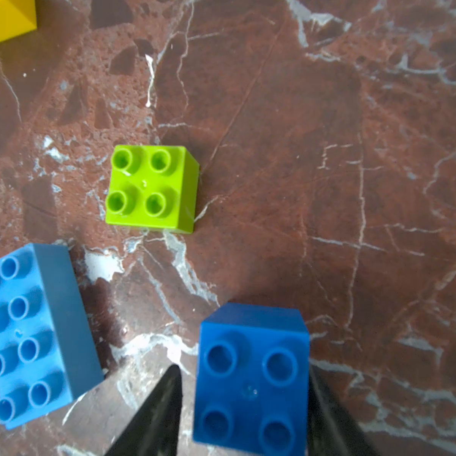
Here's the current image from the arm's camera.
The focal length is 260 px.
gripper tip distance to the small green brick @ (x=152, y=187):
7.6 cm
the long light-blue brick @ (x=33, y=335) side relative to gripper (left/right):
left
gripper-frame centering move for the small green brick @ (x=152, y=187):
3.6 cm left, 5.6 cm up
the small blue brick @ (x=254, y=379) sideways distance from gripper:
0.3 cm right
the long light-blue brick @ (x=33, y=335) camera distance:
10.4 cm
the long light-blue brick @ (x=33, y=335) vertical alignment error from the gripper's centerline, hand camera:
0.6 cm up
